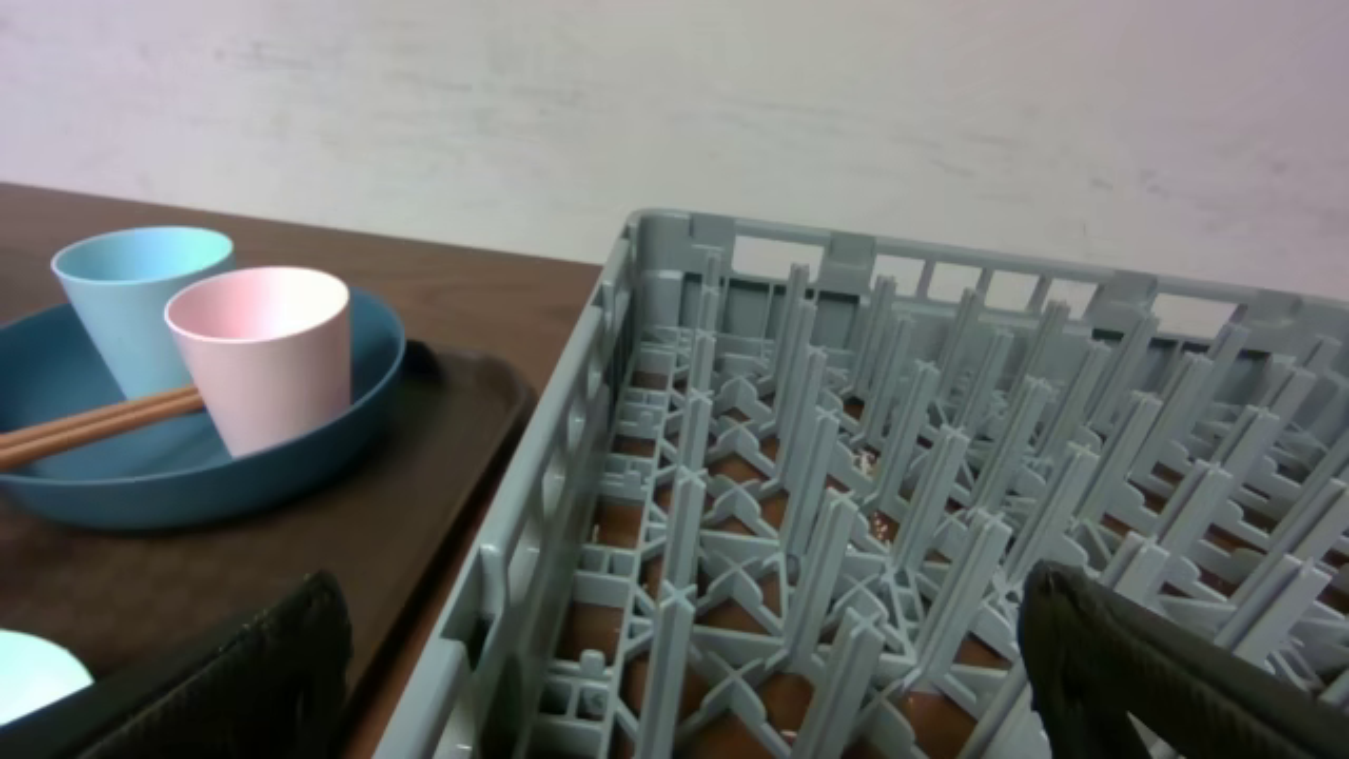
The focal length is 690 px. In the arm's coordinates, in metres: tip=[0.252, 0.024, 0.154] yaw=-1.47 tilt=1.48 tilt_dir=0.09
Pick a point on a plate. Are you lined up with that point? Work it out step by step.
Plate: pixel (106, 496)
Spot straight below the gripper: below the image
Gap right in the image ≈ -0.217 m
Gap up in the image ≈ 0.145 m
Image right, in the arm's axes = (cos(yaw), sin(yaw)) = (cos(-1.47), sin(-1.47)) = (0.101, -0.995)
Image up, in the arm's axes = (-sin(yaw), cos(yaw)) = (0.995, 0.101)
Move = gap right × image right + gap up × image up = -0.217 × (0.101, -0.995) + 0.145 × (0.995, 0.101) = (0.122, 0.231) m
New position = tip + move = (0.252, 0.024) + (0.122, 0.231) = (0.374, 0.255) m
Distance to move = √(0.122² + 0.231²) = 0.261 m
Lined up (within 0.02 m)? 0.261 ≥ 0.02, so no
